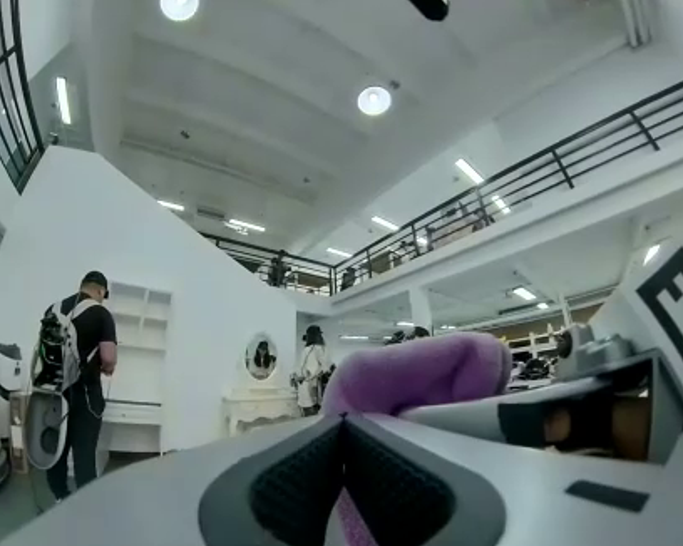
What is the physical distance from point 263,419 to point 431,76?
592.1 cm

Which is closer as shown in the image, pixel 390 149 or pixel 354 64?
pixel 354 64

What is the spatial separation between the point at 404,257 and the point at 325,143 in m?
3.121

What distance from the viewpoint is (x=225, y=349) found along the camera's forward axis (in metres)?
2.654

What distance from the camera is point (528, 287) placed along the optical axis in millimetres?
4085

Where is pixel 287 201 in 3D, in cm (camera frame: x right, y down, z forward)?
(-155.7, -206.2, 707.7)

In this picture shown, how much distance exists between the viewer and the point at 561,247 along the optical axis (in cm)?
255.8

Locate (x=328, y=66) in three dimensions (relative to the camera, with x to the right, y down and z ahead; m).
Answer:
(-0.222, -3.719, 3.859)

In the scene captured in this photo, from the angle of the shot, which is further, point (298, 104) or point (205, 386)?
point (298, 104)

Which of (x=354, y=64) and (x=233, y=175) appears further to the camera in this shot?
(x=233, y=175)

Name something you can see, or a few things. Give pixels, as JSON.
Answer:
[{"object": "cloth", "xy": [419, 372]}]

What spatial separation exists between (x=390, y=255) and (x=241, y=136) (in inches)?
165.40

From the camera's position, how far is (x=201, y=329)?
2.547 m

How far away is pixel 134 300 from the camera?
2138mm

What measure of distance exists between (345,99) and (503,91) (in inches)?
111.22

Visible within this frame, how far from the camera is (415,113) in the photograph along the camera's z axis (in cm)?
441.2

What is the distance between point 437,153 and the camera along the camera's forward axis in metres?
4.373

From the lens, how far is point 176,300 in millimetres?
2469
